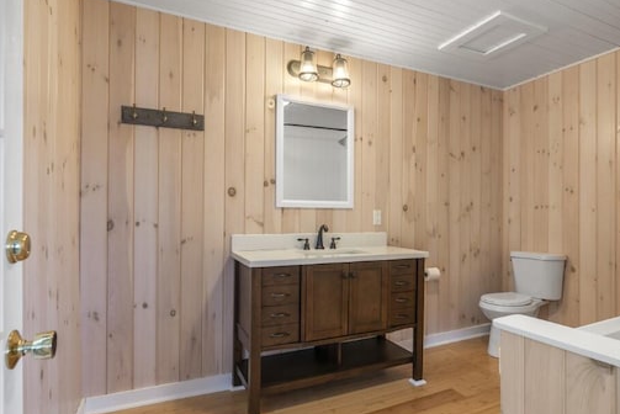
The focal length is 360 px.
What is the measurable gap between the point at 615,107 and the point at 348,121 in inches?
77.3

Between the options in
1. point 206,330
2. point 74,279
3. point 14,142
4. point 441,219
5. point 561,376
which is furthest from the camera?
point 441,219

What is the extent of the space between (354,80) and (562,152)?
5.98 ft

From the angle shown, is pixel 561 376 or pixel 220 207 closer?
pixel 561 376

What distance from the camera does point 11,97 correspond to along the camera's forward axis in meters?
0.78

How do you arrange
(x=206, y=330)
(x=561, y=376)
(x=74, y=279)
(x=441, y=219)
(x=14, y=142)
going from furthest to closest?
(x=441, y=219) > (x=206, y=330) > (x=74, y=279) > (x=561, y=376) > (x=14, y=142)

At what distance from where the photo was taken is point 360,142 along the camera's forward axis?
279 cm

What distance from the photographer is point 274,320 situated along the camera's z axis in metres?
1.99

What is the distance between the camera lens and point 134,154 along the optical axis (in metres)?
2.20

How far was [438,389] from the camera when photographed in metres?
2.26

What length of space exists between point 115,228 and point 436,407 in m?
2.14

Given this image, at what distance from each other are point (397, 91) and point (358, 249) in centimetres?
134

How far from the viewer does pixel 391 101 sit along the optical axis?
2.92 m

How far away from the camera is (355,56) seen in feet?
9.13

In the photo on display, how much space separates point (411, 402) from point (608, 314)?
1.71 metres

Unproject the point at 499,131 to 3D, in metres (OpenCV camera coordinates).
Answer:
(1.82, -0.72, 3.38)

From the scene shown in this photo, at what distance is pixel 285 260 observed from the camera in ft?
6.57

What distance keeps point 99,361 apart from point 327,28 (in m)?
2.45

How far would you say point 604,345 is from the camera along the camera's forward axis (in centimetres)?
97

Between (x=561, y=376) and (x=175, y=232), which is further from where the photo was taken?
(x=175, y=232)

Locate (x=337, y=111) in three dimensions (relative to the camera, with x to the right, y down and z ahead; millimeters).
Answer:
(210, -709, 2716)

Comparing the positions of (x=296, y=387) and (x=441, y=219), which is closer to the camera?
(x=296, y=387)

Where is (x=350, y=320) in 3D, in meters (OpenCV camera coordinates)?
(0.25, 0.69, 2.14)
